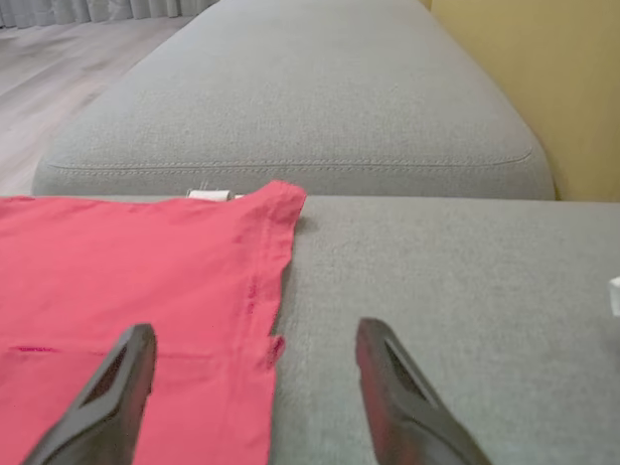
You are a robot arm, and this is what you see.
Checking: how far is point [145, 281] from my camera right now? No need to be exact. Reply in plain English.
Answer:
The distance between the lens and point [145, 281] is 0.23 m.
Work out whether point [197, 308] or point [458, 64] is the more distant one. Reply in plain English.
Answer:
Between point [197, 308] and point [458, 64], the one lying at greater depth is point [458, 64].
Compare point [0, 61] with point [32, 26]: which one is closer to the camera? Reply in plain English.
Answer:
Weighing point [0, 61] against point [32, 26] for camera distance, the nearer is point [0, 61].
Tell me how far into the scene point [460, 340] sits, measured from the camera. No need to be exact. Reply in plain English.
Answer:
Measured from the camera, point [460, 340] is 0.21 m away.
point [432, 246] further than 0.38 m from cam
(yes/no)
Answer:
No
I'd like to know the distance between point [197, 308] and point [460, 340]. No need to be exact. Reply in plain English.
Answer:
Between point [197, 308] and point [460, 340], the distance is 0.11 m.
